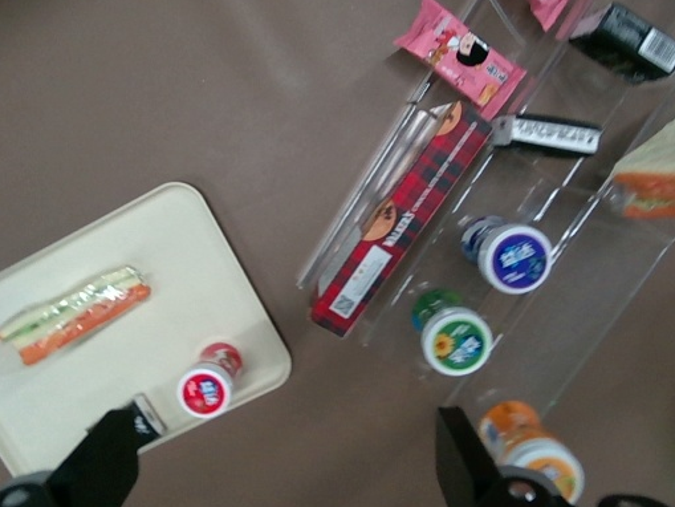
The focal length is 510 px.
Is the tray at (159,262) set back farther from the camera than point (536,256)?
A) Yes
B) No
A) Yes
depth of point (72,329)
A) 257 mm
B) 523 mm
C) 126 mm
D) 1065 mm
B) 523 mm
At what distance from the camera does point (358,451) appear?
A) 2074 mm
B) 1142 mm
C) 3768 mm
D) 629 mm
D) 629 mm
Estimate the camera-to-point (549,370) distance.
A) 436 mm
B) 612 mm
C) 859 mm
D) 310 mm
B) 612 mm
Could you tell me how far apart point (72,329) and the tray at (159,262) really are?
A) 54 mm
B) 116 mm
B) 116 mm
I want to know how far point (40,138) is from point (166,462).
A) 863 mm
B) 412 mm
B) 412 mm
